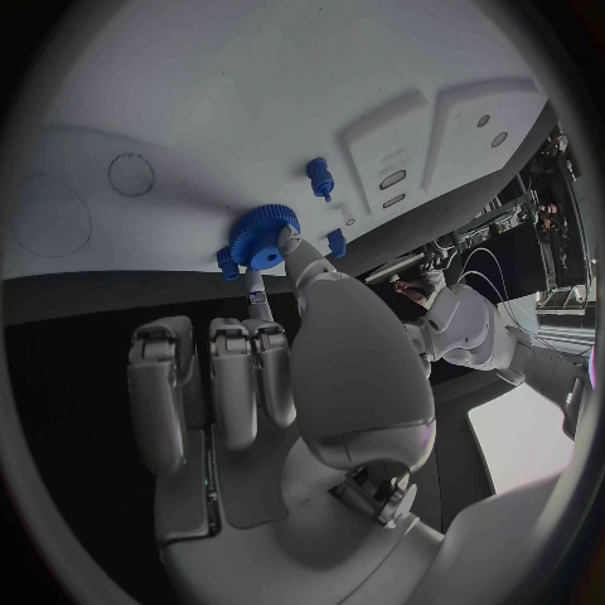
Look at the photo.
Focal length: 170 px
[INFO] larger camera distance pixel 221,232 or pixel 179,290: pixel 179,290
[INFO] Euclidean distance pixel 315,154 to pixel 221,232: 7.9 centimetres
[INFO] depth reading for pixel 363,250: 30.7 centimetres
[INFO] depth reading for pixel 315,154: 8.0 centimetres
